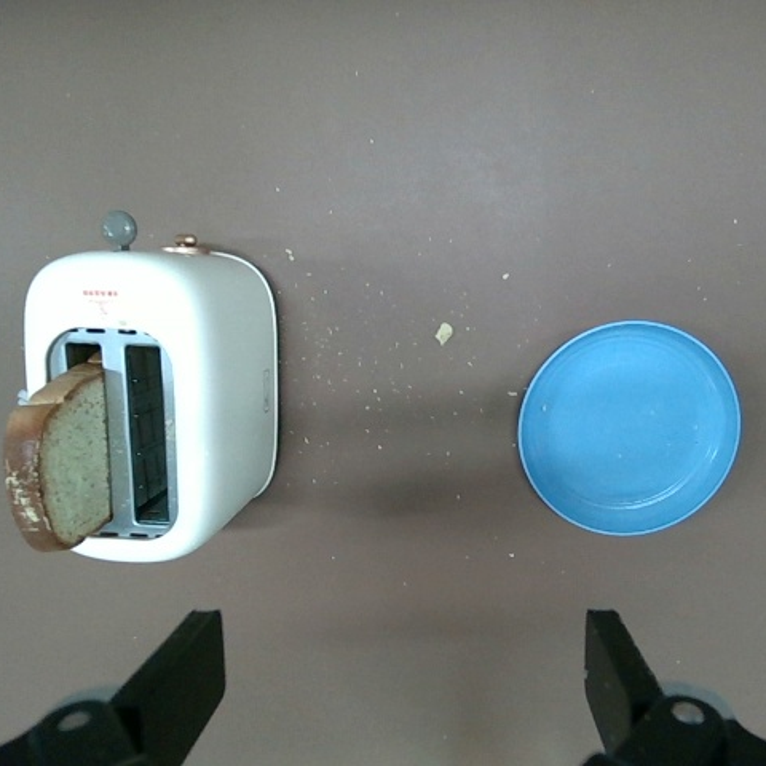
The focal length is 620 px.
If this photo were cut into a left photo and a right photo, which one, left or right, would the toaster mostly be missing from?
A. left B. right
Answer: B.
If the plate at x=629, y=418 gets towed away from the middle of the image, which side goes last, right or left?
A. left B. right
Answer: A.
